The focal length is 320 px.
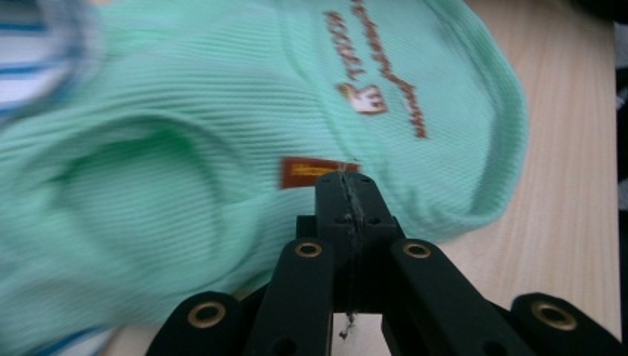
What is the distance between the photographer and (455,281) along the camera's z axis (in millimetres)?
61

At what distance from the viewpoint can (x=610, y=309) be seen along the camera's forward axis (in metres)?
0.145

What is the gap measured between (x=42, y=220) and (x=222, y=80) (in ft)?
0.222

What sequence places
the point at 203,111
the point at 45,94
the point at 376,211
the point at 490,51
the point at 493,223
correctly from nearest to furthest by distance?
the point at 376,211
the point at 203,111
the point at 45,94
the point at 493,223
the point at 490,51

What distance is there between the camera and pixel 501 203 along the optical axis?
0.502 ft

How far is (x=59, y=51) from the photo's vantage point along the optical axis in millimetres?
139

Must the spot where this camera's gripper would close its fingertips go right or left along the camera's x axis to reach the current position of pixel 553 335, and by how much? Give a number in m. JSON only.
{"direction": "right", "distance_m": 0.029}

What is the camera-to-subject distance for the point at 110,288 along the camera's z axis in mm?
93

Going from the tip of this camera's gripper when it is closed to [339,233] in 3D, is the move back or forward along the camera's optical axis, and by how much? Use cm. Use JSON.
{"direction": "back", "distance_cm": 3.7}

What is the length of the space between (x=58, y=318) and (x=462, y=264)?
0.504 feet

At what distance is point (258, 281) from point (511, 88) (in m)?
0.177

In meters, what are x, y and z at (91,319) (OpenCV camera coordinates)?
(-0.074, 0.047, 0.106)

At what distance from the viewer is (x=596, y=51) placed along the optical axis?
21.5cm

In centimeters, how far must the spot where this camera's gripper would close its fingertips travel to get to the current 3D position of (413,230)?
3.1

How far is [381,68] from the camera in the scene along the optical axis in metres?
0.175

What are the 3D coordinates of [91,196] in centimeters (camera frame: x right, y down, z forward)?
(-6.8, 0.6, 9.8)

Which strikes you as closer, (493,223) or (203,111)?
(203,111)

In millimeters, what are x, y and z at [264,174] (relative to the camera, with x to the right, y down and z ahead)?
(-17, -1, 109)

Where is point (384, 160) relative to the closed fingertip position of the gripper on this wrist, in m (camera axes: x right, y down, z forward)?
(0.020, -0.015, 0.022)

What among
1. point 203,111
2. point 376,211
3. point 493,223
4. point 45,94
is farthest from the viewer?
point 493,223

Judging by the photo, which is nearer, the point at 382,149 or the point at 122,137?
the point at 122,137

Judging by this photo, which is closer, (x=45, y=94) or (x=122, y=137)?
(x=122, y=137)

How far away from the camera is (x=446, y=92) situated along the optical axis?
0.178 meters

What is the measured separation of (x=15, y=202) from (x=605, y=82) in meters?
0.305

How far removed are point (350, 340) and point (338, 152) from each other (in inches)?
2.53

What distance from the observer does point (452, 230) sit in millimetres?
140

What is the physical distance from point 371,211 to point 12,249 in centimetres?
11.1
